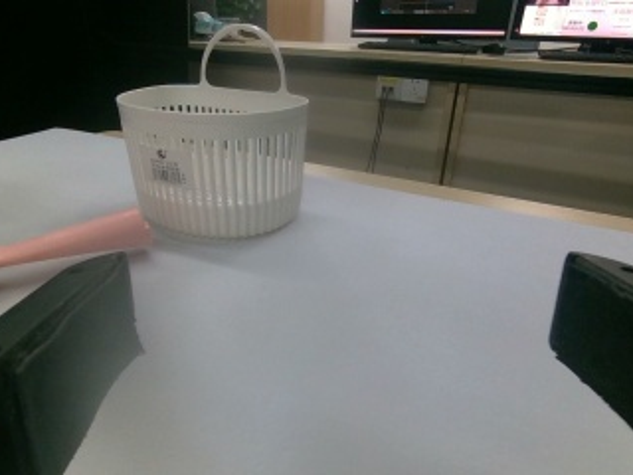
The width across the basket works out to 14.1 centimeters.
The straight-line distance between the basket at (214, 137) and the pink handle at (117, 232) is 9.4 centimeters.
